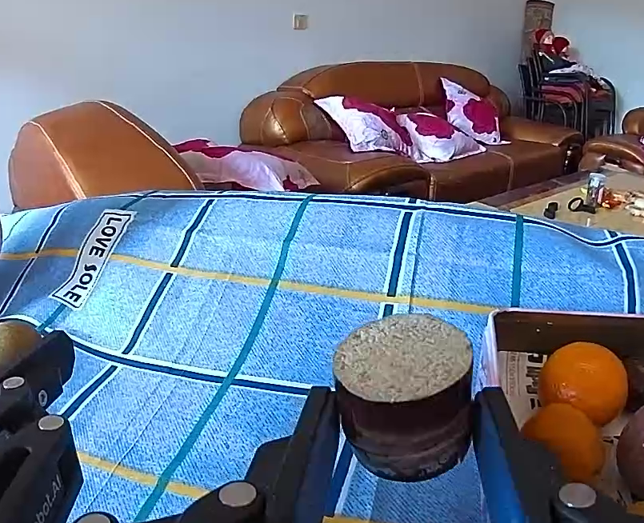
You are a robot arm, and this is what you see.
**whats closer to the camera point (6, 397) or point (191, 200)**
point (6, 397)

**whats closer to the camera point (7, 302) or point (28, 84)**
point (7, 302)

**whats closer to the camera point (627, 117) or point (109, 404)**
point (109, 404)

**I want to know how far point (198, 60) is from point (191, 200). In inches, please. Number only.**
85.0

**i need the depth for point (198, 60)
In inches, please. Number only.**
88.9

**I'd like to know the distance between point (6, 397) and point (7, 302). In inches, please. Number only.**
11.7

